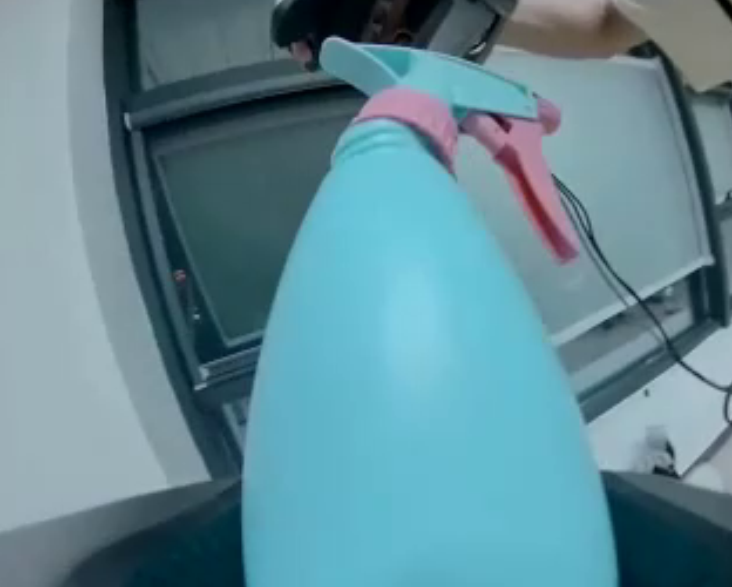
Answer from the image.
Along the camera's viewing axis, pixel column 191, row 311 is 44 in out.
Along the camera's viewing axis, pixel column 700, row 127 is 59 in out.
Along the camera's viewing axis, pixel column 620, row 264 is 54 in out.
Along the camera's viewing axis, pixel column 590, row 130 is 51 in out.
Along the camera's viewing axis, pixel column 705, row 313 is 62 in out.
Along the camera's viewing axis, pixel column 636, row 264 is 55 in out.
